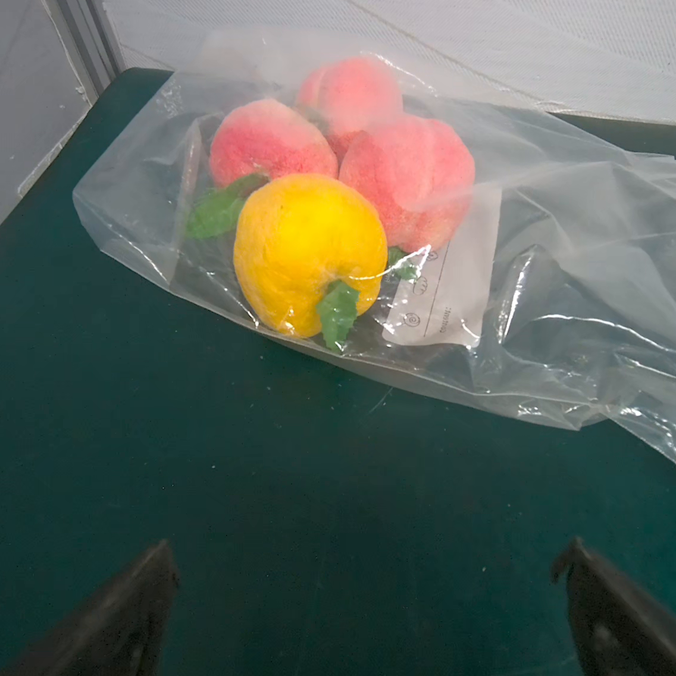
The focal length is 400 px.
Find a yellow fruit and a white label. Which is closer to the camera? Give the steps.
Yellow fruit: at (307, 236), depth ≈ 17.2 cm
White label: at (438, 306), depth ≈ 21.2 cm
Compare the depths: 17.2 < 21.2
Answer: yellow fruit
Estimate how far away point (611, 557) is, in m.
0.154
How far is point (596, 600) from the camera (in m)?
0.083
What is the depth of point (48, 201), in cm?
26.6
